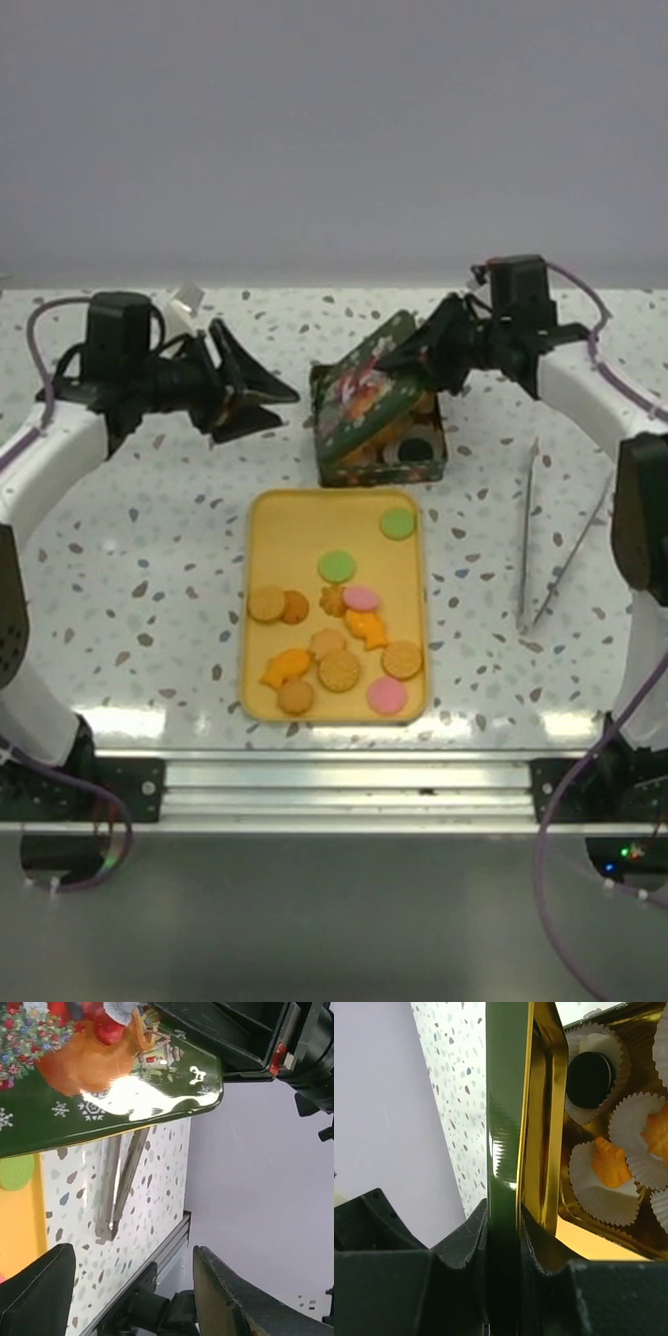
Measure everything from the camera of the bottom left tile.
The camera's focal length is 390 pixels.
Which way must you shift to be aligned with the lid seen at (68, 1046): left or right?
left
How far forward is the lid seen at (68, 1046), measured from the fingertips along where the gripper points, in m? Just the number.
0.119
